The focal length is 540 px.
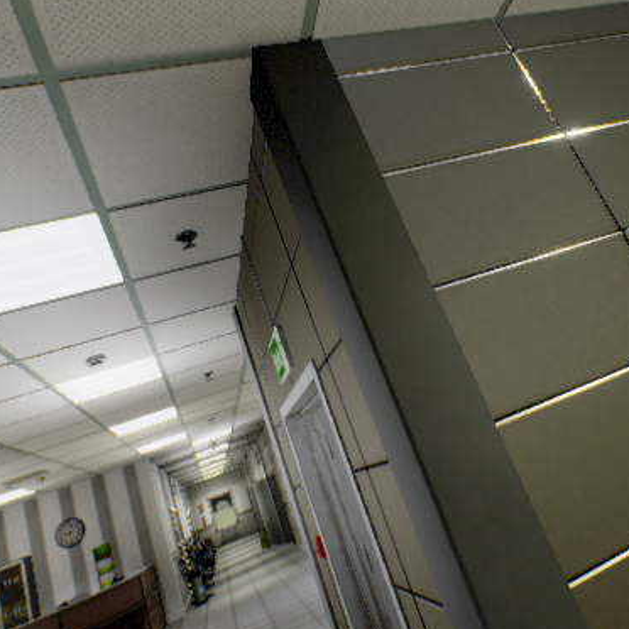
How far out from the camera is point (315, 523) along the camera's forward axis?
4094mm

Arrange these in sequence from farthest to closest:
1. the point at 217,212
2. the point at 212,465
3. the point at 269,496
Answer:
the point at 212,465 → the point at 269,496 → the point at 217,212

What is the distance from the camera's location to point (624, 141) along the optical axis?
2.34 meters

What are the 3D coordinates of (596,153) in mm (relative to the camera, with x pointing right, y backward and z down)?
(1262, -2290, -726)

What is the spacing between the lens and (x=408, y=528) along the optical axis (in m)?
2.09

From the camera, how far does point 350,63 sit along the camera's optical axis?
2.23 m

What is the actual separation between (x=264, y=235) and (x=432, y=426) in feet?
5.53

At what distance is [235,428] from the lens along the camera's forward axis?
45.5ft

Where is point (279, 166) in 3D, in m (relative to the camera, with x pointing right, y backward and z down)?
(-0.14, -2.26, -0.64)

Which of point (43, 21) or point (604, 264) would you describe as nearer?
point (43, 21)

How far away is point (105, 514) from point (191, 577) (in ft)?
7.70

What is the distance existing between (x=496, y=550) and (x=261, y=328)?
8.74 ft

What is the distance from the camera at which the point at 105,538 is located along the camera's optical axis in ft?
40.5

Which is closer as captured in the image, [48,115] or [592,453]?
[592,453]

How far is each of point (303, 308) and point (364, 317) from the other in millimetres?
877

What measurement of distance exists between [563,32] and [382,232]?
1.60 meters

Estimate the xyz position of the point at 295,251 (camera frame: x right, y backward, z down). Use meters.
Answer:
(-0.08, -2.53, -0.31)

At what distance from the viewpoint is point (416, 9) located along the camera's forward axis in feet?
7.27

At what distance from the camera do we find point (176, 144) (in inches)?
101

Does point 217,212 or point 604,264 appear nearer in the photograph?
point 604,264

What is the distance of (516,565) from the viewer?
166cm

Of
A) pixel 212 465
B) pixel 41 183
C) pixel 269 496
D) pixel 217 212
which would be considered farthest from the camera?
pixel 212 465

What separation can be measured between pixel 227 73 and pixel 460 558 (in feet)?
6.56
